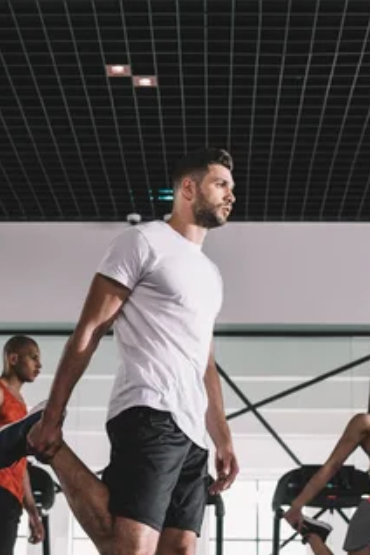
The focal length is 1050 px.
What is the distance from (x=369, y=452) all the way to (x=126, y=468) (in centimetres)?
188

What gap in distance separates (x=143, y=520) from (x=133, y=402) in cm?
30

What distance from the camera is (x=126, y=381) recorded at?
269cm

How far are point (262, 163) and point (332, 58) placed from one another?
4.64 ft

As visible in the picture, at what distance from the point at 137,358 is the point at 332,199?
476 cm

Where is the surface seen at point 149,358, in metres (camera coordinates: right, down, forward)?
(-0.09, 0.21, 2.71)

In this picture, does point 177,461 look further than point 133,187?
No

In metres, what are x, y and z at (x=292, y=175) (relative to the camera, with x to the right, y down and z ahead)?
(0.70, -0.66, 6.87)

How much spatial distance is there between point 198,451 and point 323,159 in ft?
13.6

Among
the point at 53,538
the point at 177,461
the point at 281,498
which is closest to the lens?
the point at 177,461

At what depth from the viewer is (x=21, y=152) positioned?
21.5 ft

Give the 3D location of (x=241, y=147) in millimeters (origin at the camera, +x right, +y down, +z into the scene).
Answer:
(347, -796, 6457)

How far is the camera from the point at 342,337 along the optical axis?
7448mm

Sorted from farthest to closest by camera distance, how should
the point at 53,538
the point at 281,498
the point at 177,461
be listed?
the point at 53,538 > the point at 281,498 > the point at 177,461

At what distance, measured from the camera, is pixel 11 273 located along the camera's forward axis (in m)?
7.45

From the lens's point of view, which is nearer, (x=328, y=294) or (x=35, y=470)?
(x=35, y=470)

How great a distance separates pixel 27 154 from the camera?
6571mm

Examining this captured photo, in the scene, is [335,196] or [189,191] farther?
[335,196]

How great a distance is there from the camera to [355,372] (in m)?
7.37

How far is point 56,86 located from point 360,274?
9.14 ft

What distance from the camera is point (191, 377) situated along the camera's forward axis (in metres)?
2.76

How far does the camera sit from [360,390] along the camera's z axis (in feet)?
24.1

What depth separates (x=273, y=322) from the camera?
7.31 m
